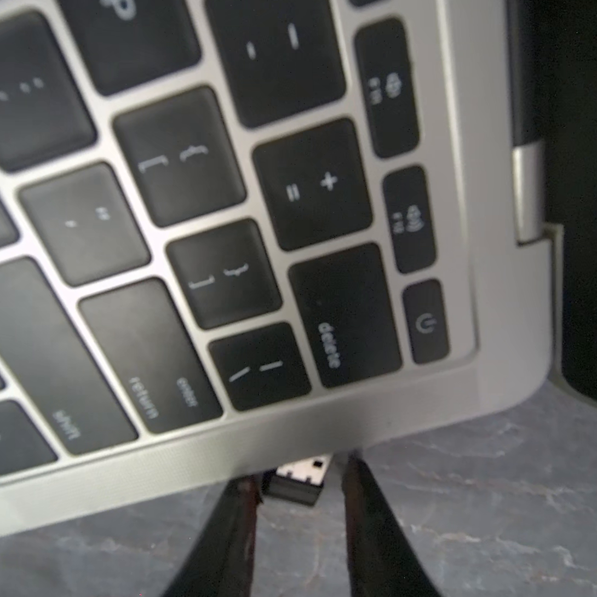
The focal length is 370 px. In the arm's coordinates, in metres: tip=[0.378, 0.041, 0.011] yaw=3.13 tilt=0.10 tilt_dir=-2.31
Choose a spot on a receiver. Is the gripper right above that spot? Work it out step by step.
Receiver: at (296, 482)
Spot straight below the gripper: (300, 486)
Offset right in the image ≈ -0.001 m
Offset up in the image ≈ 0.004 m
Image right, in the arm's axes = (cos(yaw), sin(yaw)) = (cos(3.13), sin(3.13)) = (-1.000, 0.012)
Image up, in the arm's axes = (-sin(yaw), cos(yaw)) = (-0.012, -1.000)
Move = offset right × image right + offset up × image up = -0.001 × (-1.000, 0.012) + 0.004 × (-0.012, -1.000) = (0.001, -0.004) m
Target = tip + move = (0.378, 0.041) + (0.001, -0.004) = (0.379, 0.037) m
Length of the move = √(0.001² + (-0.004)²) = 0.004 m
Lined up (within 0.02 m)? 0.004 < 0.02, so yes
